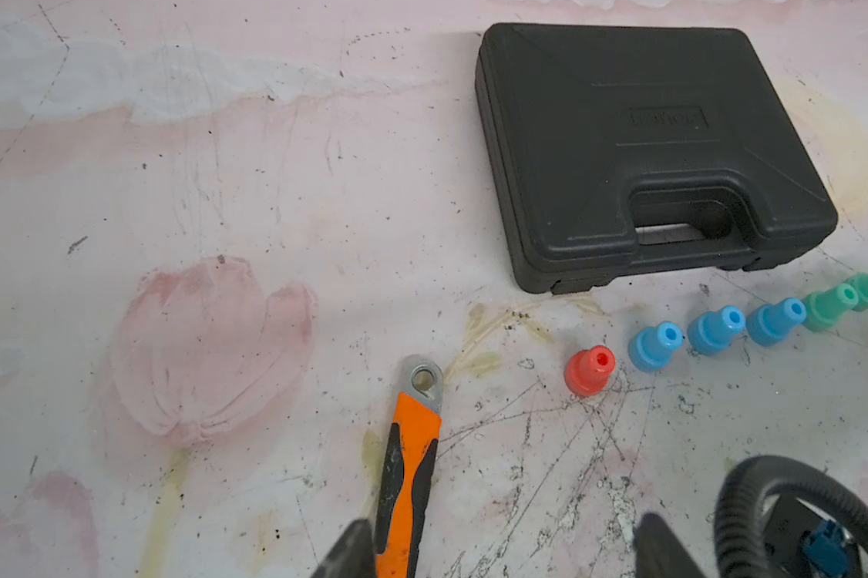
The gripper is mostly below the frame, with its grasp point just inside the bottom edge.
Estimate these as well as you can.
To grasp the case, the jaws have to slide right.
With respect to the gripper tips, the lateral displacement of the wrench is 5.2 cm to the left.
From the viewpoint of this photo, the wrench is 28.2 cm away.
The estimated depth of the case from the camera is 35.5 cm.
